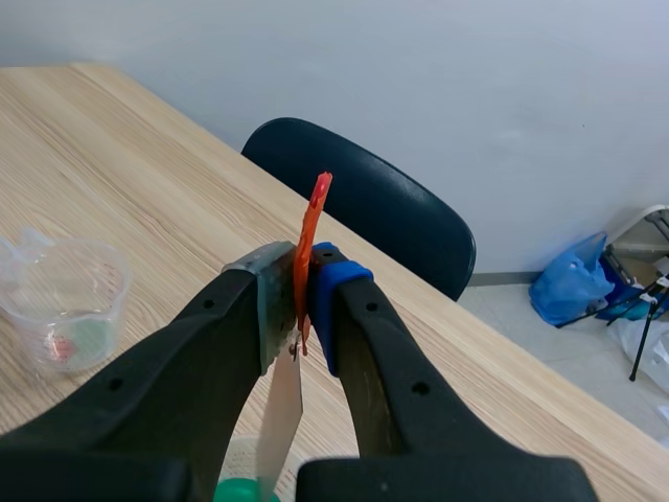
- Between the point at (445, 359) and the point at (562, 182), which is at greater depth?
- The point at (562, 182)
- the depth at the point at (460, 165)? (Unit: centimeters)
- 125 cm
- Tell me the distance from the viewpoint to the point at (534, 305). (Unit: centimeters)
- 182 cm
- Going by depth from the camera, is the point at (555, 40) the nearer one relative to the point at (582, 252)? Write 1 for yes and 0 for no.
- 1
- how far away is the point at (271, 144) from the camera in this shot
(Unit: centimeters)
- 69 cm
